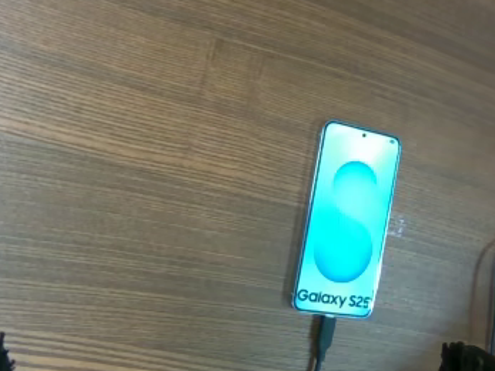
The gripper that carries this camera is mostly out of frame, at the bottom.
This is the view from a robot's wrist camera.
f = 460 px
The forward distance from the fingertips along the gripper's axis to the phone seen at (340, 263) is 23.0 cm.
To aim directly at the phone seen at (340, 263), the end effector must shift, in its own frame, down.
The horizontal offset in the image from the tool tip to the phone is 8.2 cm to the right.
